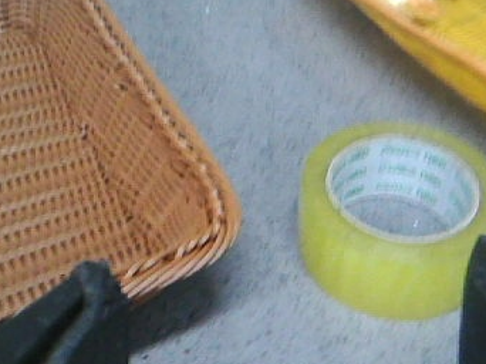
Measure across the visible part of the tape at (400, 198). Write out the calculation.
True size ≈ 11.3 cm
Opposite edges: (382, 316), (416, 126)
Apparent size = √((416 - 382)² + (316 - 126)²) = 193 px
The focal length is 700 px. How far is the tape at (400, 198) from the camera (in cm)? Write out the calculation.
Distance = focal length · true size / apparent size = 700 · 11.3 / 193 = 41.0 cm
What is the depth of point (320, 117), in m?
0.488
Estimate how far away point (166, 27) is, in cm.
56.4
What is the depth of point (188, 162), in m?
0.352
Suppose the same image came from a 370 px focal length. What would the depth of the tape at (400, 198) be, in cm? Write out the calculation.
Distance = focal length · true size / apparent size = 370 · 11.3 / 193 = 21.7 cm
